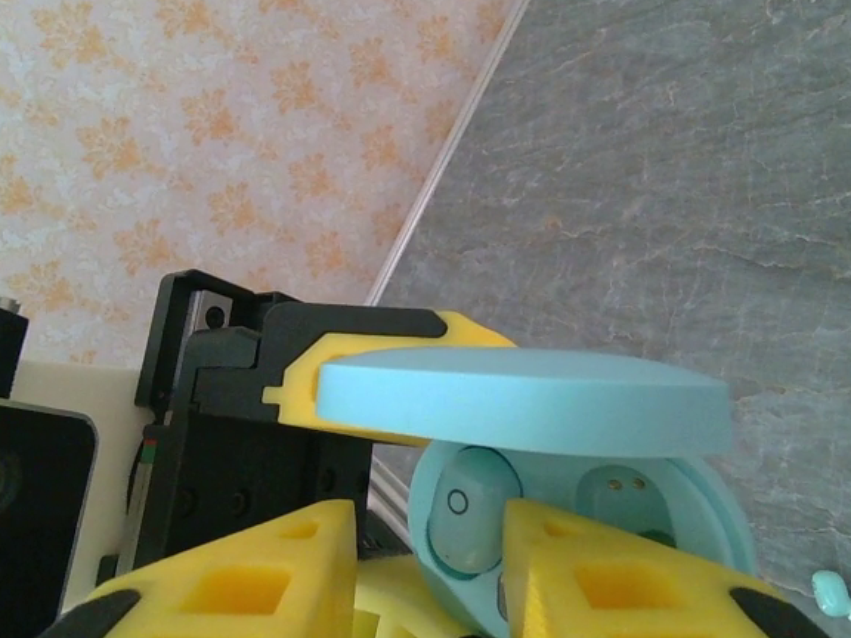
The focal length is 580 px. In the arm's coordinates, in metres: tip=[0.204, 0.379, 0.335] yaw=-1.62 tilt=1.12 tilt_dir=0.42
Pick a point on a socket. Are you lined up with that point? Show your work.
Socket: pixel (619, 494)
Spot straight below the gripper: (456, 530)
Gap right in the picture ≈ 0.026 m
Gap up in the picture ≈ 0.004 m
Picture right, in the arm's axes = (cos(yaw), sin(yaw)) = (cos(-1.62), sin(-1.62)) = (-0.049, -0.999)
Picture up, in the arm's axes = (-sin(yaw), cos(yaw)) = (0.999, -0.049)
Move = gap right * picture right + gap up * picture up = 0.026 * (-0.049, -0.999) + 0.004 * (0.999, -0.049) = (0.003, -0.026) m
New position = tip + move = (0.204, 0.379) + (0.003, -0.026) = (0.207, 0.353) m
Distance to move = sqrt(0.003^2 + (-0.026)^2) = 0.026 m
Lined up (within 0.02 m)? 0.026 >= 0.02, so no
